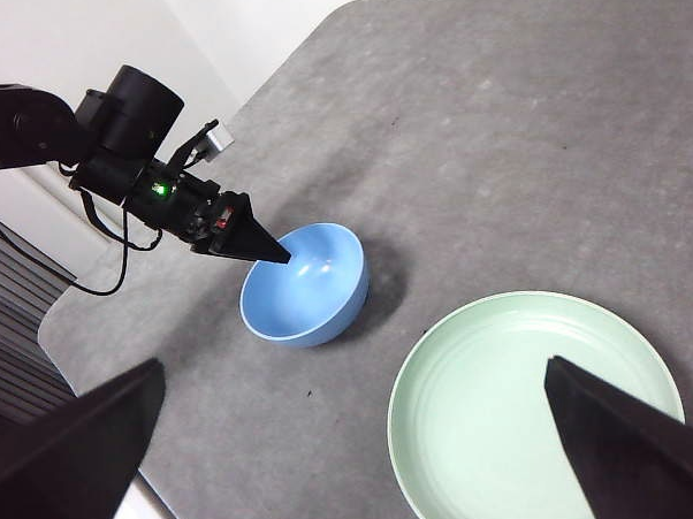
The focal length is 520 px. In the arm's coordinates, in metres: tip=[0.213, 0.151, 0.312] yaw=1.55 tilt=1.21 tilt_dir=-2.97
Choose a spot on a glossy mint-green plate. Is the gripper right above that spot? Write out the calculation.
Glossy mint-green plate: pixel (479, 460)
Spot straight below the gripper: below the image
Gap right in the image ≈ -0.038 m
Gap up in the image ≈ 0.094 m
Image right, in the arm's axes = (cos(yaw), sin(yaw)) = (cos(1.55), sin(1.55)) = (0.021, 1.000)
Image up, in the arm's axes = (-sin(yaw), cos(yaw)) = (-1.000, 0.021)
Move = gap right × image right + gap up × image up = -0.038 × (0.021, 1.000) + 0.094 × (-1.000, 0.021) = (-0.095, -0.036) m
New position = tip + move = (0.213, 0.151) + (-0.095, -0.036) = (0.118, 0.115) m
Length of the move = √((-0.095)² + (-0.036)²) = 0.102 m
Lined up (within 0.02 m)? 0.102 ≥ 0.02, so no
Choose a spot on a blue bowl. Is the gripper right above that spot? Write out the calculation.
Blue bowl: pixel (297, 303)
Spot straight below the gripper: below the image
Gap right in the image ≈ -0.191 m
Gap up in the image ≈ 0.274 m
Image right, in the arm's axes = (cos(yaw), sin(yaw)) = (cos(1.55), sin(1.55)) = (0.021, 1.000)
Image up, in the arm's axes = (-sin(yaw), cos(yaw)) = (-1.000, 0.021)
Move = gap right × image right + gap up × image up = -0.191 × (0.021, 1.000) + 0.274 × (-1.000, 0.021) = (-0.278, -0.185) m
New position = tip + move = (0.213, 0.151) + (-0.278, -0.185) = (-0.065, -0.034) m
Length of the move = √((-0.278)² + (-0.185)²) = 0.334 m
Lined up (within 0.02 m)? 0.334 ≥ 0.02, so no
